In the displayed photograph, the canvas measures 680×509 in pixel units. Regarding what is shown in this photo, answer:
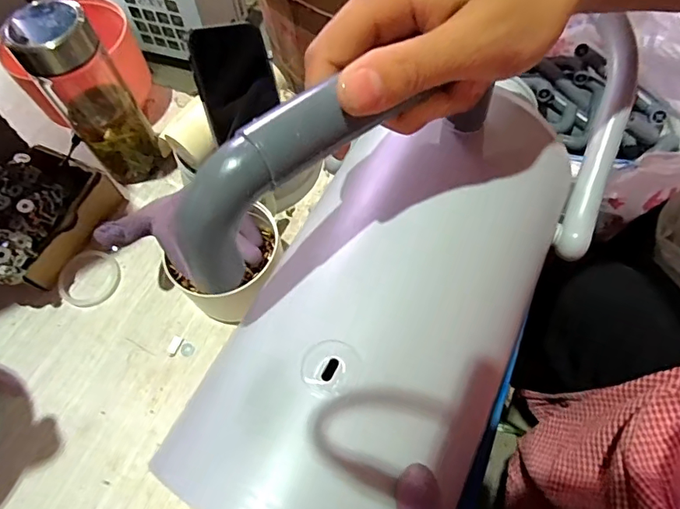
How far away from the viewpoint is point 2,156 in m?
0.527

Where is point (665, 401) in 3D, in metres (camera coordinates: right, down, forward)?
(0.340, 0.154, 0.488)

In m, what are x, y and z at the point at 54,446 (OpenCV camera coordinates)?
(-0.258, 0.174, 0.430)

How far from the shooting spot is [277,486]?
0.632 ft

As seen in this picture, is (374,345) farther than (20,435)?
No

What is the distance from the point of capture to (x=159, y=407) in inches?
17.44

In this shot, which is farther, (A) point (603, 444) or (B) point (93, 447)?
(A) point (603, 444)

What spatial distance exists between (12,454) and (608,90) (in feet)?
1.890

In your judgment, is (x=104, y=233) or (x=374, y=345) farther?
(x=104, y=233)

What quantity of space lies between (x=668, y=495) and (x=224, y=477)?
435 millimetres

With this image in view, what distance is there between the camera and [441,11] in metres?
0.187

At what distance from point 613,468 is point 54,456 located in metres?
0.542

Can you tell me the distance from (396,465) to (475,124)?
0.192m

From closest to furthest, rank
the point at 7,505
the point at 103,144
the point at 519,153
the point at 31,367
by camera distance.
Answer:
the point at 519,153 < the point at 7,505 < the point at 31,367 < the point at 103,144

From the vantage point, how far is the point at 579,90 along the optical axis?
0.845 m

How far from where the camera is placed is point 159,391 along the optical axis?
0.450 meters

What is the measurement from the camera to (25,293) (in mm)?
507

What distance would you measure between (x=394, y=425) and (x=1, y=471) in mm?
408

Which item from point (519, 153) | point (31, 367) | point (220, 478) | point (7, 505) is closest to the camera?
point (220, 478)

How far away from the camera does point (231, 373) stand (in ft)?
0.730

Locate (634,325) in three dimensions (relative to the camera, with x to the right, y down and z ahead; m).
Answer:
(0.347, 0.084, 0.551)

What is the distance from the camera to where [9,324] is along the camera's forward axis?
1.607 feet

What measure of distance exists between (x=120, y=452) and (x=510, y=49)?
1.454 ft
